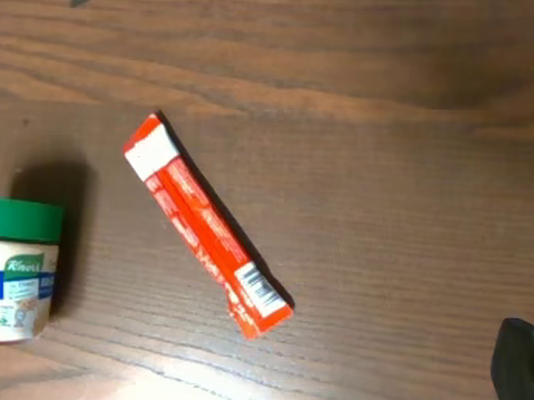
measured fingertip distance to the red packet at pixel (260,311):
0.210m
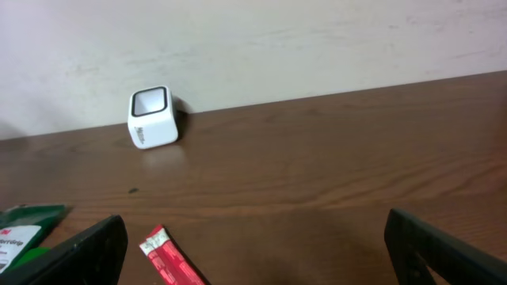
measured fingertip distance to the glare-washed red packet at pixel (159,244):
0.239m
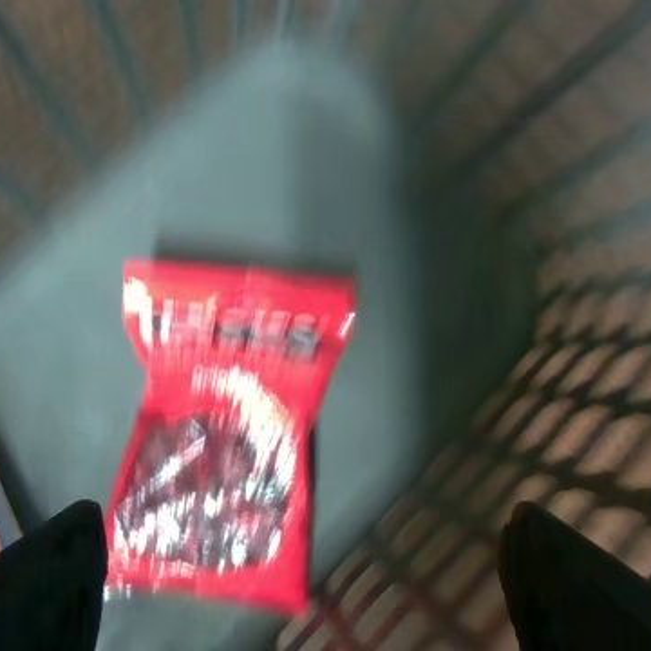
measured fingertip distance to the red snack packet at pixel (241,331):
0.244m
